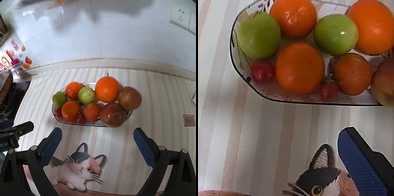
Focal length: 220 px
Is point (319, 2) or point (259, 179) the nearer one? Tell me briefly. -> Point (259, 179), it seems.
Is point (214, 58) or point (385, 168) the nearer one? Tell me briefly. -> Point (385, 168), it seems.
How far away does the patterned plate at (242, 70) sit from the point where this was shot? Tell me briefly. -> Depth: 25.9 cm.
